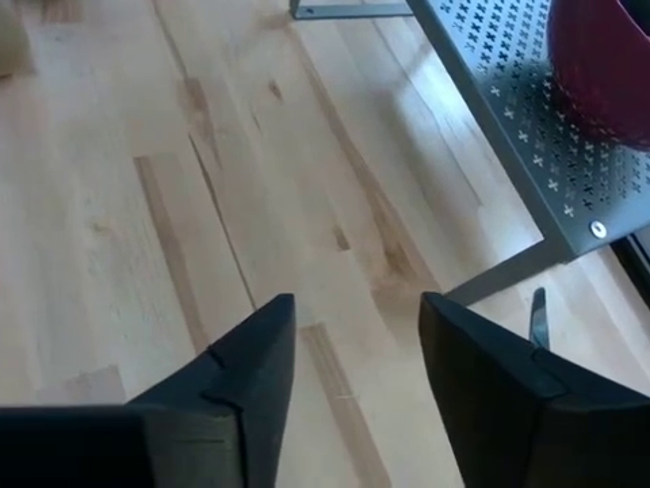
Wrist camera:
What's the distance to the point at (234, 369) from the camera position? approximately 6.9 cm
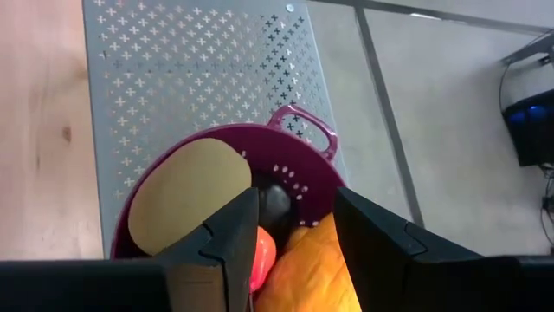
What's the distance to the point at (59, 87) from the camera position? approximately 32.6 cm
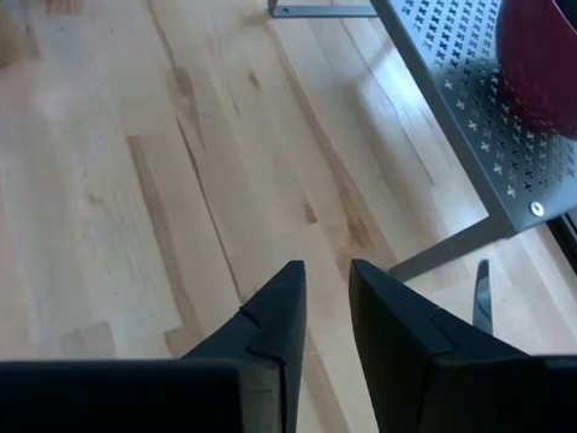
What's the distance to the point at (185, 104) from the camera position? approximately 34.3 cm
